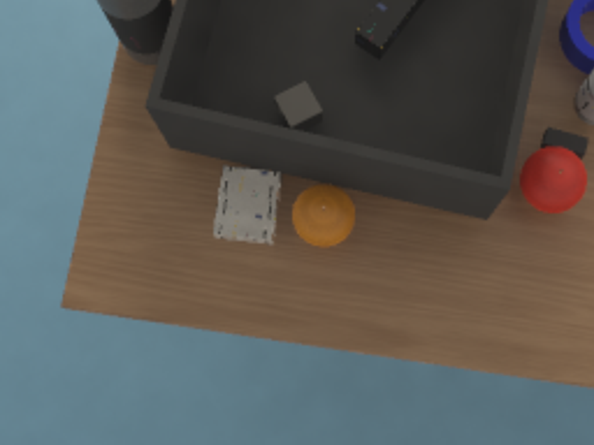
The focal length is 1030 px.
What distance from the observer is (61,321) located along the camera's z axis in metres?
2.076

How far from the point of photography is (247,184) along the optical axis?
124.1cm

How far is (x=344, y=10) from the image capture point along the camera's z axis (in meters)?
1.305

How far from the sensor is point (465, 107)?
127.5cm

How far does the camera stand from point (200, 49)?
126.5 cm

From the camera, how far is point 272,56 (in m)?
1.297

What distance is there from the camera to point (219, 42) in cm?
130.3
